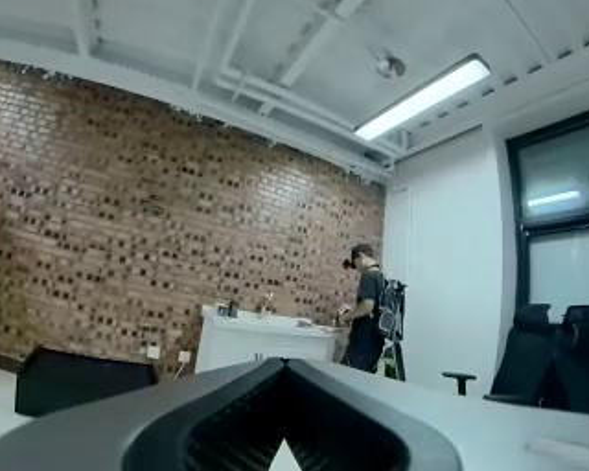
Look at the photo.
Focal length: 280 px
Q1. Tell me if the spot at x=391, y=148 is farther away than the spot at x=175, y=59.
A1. Yes

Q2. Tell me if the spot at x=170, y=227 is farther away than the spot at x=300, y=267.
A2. No

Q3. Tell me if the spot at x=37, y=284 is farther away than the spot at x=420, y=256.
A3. No

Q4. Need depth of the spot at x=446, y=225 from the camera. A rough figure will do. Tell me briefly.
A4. It's 2.3 m away.

